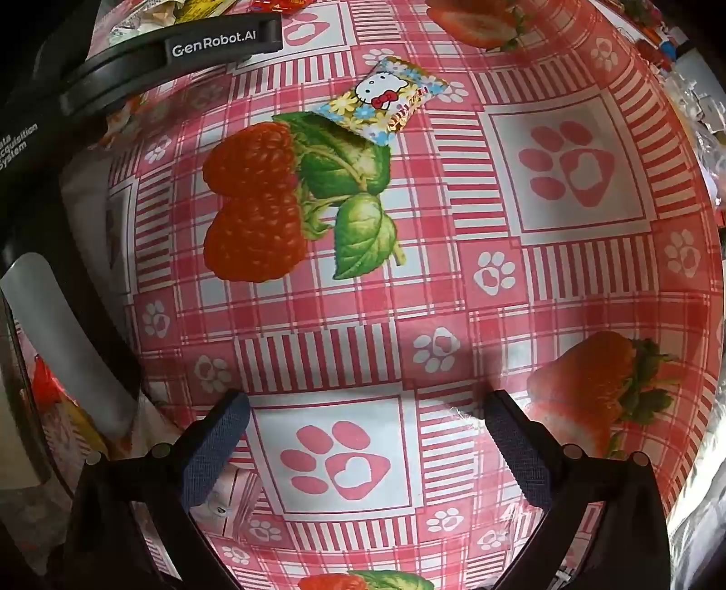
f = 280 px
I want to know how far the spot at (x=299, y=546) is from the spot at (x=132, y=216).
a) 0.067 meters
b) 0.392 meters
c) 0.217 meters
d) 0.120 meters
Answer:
c
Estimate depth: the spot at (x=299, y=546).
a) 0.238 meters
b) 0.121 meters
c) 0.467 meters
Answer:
b
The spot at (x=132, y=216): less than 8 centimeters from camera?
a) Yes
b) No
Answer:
b
